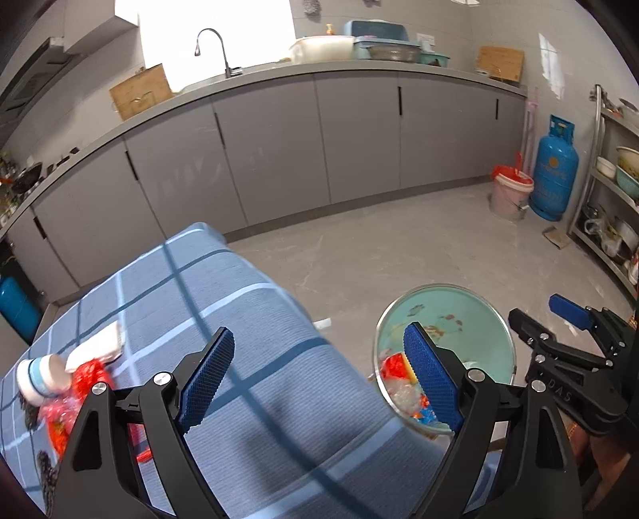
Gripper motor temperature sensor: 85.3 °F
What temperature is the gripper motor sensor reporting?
The gripper motor sensor is reporting 85.3 °F.
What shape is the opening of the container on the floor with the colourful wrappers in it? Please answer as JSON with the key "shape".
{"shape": "round"}
From the camera, how far is the blue checked tablecloth at (x=240, y=300) in mm?
269 mm
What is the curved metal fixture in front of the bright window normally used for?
It is a faucet, normally used to supply water at a sink.
What's the camera's distance to the bowl at (x=459, y=315) in mm?
367 mm
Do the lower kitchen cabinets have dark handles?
Yes, the lower cabinets have dark handles.
